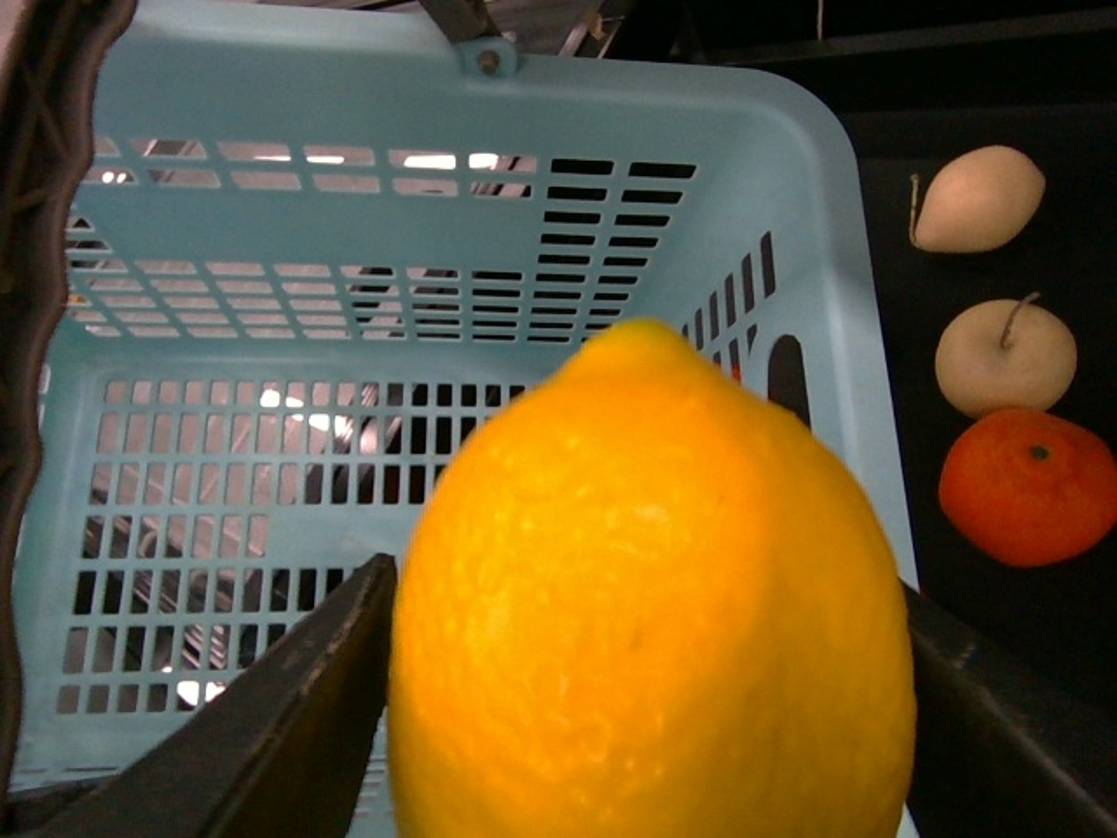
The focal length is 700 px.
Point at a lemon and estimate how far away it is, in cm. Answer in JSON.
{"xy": [655, 596], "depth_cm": 6.5}
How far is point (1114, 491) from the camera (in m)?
0.407
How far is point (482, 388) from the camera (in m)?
0.372
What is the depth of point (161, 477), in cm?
34.8
